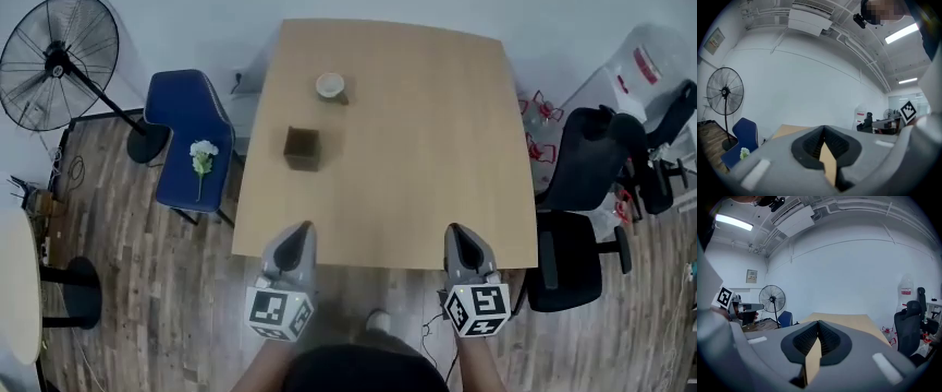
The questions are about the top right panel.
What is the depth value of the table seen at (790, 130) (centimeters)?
approximately 67.6 cm
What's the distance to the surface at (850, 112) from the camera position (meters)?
approximately 1.454 m
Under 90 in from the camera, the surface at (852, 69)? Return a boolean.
true
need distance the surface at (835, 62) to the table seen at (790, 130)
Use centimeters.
approximately 182.7 cm
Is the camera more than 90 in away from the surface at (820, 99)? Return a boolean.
false
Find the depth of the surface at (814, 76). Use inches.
approximately 45.1 in
